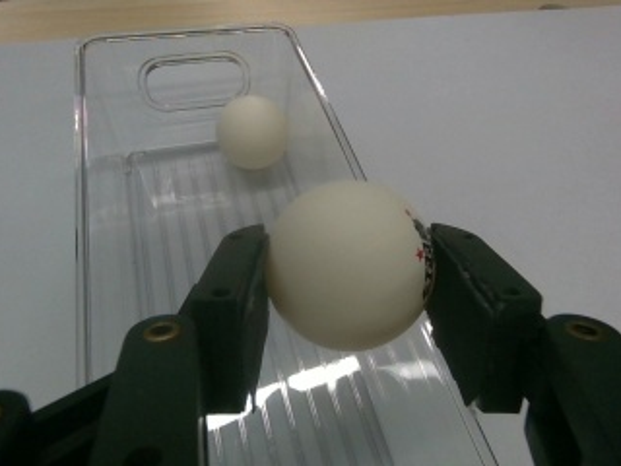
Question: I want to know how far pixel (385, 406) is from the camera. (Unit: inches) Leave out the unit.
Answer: 7.3

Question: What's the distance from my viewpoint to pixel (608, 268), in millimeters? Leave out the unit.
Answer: 240

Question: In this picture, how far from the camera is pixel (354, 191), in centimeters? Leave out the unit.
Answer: 7.9

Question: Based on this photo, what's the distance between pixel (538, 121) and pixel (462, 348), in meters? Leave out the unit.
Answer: 0.282

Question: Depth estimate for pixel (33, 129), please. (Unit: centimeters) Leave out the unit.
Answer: 25.3

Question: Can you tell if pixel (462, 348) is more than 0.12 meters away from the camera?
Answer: No

